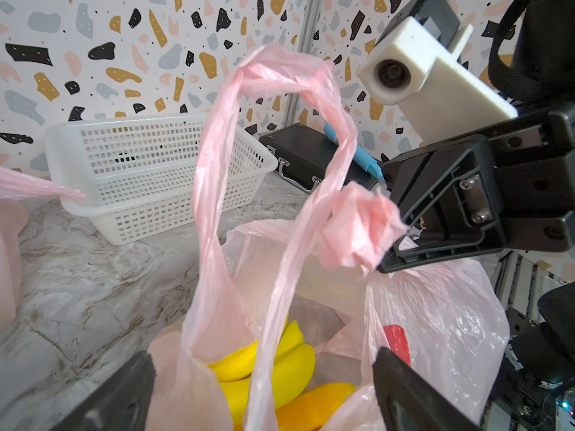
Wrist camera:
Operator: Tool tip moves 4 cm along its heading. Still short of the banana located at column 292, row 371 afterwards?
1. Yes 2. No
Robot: 1
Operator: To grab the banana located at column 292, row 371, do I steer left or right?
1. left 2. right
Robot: 2
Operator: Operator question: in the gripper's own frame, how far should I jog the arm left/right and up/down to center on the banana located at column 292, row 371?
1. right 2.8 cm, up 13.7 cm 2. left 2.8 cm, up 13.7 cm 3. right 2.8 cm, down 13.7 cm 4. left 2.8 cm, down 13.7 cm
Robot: 3
